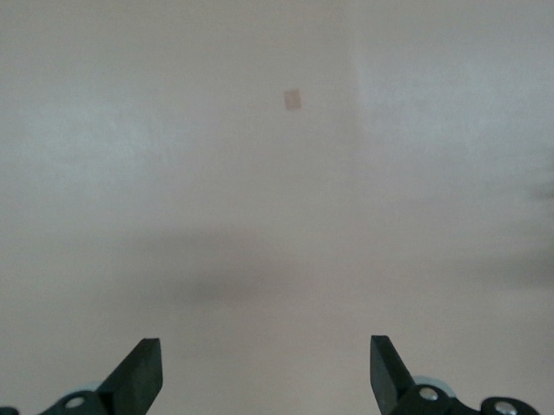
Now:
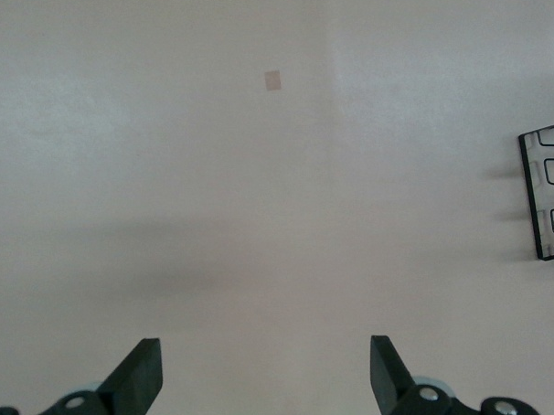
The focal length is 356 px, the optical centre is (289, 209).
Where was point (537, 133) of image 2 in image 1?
out of view
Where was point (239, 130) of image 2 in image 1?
[259, 151]
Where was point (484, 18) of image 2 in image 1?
[524, 23]
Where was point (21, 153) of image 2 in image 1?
[50, 178]
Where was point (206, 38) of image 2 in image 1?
[224, 60]
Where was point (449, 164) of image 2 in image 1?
[486, 183]
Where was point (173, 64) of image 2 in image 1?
[192, 87]
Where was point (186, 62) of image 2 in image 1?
[204, 85]
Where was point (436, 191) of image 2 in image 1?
[472, 213]
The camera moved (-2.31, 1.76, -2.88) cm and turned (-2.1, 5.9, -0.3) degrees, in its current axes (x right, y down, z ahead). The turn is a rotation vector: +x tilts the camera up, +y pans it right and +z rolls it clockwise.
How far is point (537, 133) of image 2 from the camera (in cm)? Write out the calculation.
In image 1: out of view, so can't triangulate
Depth by eye ≈ 58.4 cm
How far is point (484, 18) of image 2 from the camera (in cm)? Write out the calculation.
In image 1: (524, 23)
Lens distortion: small
Without the rotation = (524, 23) rotated by (2.1, -5.9, 0.3) degrees = (479, 19)
Shift in x = 479 - 484 = -5 px, too small to triangulate
Depth by eye ≈ 55.7 cm
